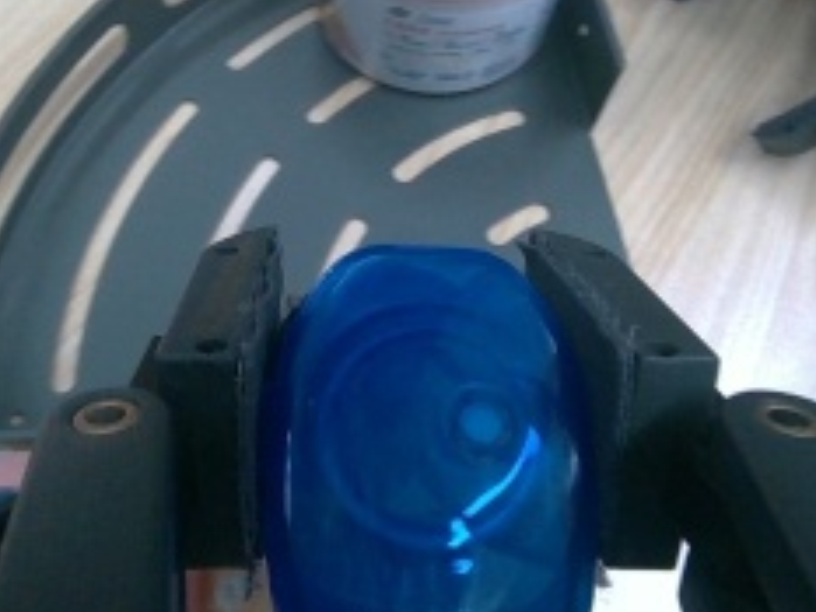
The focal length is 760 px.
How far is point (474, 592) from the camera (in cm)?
7.6
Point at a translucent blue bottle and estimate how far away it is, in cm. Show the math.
Position in the image: (429, 505)
Opposite edges: (260, 468), (586, 468)
Span in pixels = 586 - 260 = 326 px
Physical span ~ 3.5 cm
Distance = focal length * physical span / span in pixels = 760 * 3.5 / 326 = 8.2 cm
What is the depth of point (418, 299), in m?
0.092
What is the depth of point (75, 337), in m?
0.250
